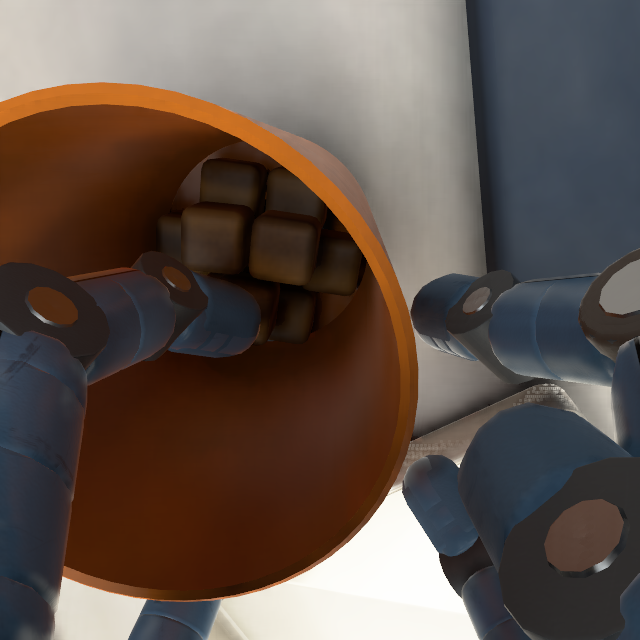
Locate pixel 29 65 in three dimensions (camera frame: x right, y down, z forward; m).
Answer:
(-0.117, -0.102, 0.211)

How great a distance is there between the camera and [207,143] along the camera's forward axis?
181 millimetres

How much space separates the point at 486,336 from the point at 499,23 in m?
0.112

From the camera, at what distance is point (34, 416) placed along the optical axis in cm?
7.0

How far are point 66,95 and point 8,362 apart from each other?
4.0 centimetres

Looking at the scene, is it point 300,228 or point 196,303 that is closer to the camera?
point 196,303

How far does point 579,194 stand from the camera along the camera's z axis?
0.597 feet

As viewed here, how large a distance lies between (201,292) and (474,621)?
122 millimetres

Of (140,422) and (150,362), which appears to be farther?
(150,362)

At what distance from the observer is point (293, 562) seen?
0.105 metres

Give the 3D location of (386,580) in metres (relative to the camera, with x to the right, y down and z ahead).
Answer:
(0.035, 0.136, 0.274)

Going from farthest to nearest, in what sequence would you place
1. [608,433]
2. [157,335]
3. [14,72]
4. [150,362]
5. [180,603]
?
[608,433]
[14,72]
[150,362]
[180,603]
[157,335]

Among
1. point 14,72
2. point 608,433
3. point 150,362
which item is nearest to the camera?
point 150,362

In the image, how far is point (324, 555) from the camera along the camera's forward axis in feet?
0.336

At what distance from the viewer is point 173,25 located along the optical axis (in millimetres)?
202

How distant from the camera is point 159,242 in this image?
0.653 ft

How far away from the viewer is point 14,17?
20.6 cm

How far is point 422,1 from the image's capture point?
0.634 ft

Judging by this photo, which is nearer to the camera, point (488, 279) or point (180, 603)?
point (488, 279)

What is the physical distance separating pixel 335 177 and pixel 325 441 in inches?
2.80

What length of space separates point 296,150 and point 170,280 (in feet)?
0.187

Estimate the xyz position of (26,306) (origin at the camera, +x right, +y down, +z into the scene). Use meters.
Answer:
(-0.047, -0.002, 0.084)

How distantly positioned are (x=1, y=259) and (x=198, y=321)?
4.6cm
